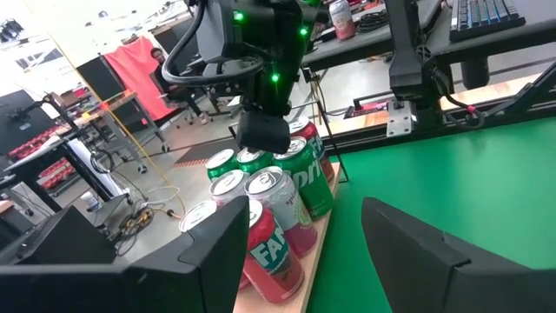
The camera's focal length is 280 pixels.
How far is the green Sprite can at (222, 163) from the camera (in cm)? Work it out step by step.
Physical span ≈ 4.8 cm
Edges: (208, 171), (233, 157)
Apparent span = sqrt((233 - 208)^2 + (171 - 157)^2) = 29 px
Depth = focal length * physical span / apparent span = 280 * 4.8 / 29 = 46.3 cm
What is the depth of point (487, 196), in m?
0.400
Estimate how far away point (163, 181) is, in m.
3.306
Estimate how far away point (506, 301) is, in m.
0.046
